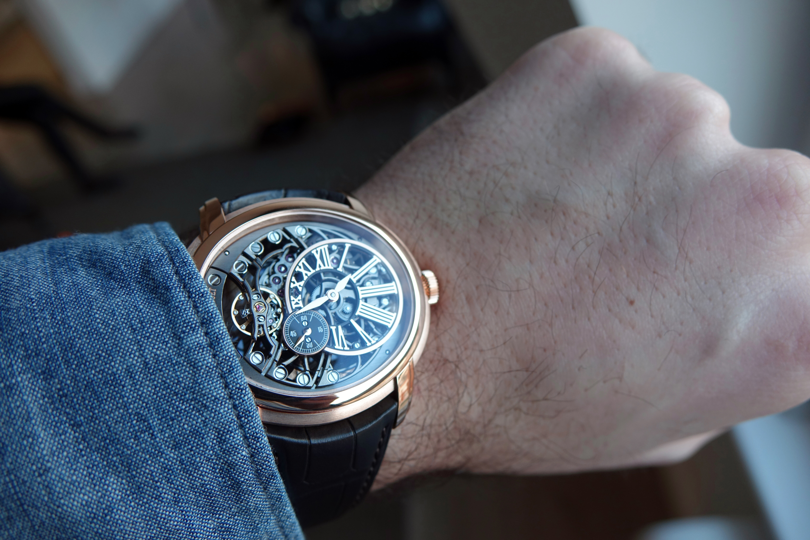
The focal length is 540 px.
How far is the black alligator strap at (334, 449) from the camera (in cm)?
11.8
